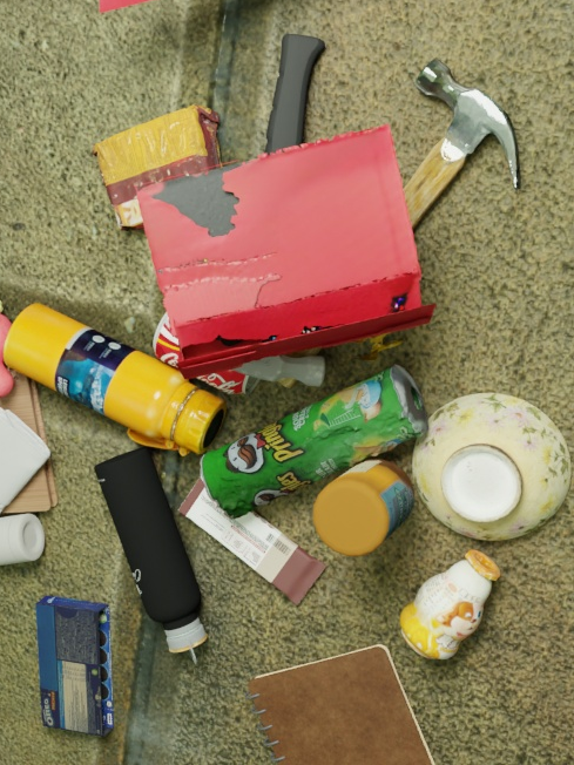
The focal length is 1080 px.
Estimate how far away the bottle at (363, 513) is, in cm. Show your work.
Edge pixels: (324, 543), (400, 468)
True size ~ 9.6 cm
Apparent size = sqrt((400 - 324)**2 + (543 - 468)**2) = 107 px
Depth = focal length * true size / apparent size = 1080 * 9.6 / 107 = 96.9 cm
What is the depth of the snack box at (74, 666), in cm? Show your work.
Edge pixels: (72, 599), (76, 731)
True size ~ 15.0 cm
Apparent size = sqrt((76 - 72)**2 + (731 - 599)**2) = 132 px
Depth = focal length * true size / apparent size = 1080 * 15.0 / 132 = 122.7 cm
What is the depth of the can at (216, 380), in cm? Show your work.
Edge pixels: (156, 326), (246, 393)
True size ~ 11.1 cm
Apparent size = sqrt((246 - 156)**2 + (393 - 326)**2) = 112 px
Depth = focal length * true size / apparent size = 1080 * 11.1 / 112 = 107.0 cm
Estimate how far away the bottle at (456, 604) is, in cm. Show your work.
Edge pixels: (491, 559), (412, 649)
True size ~ 11.3 cm
Apparent size = sqrt((491 - 412)**2 + (649 - 559)**2) = 120 px
Depth = focal length * true size / apparent size = 1080 * 11.3 / 120 = 101.7 cm
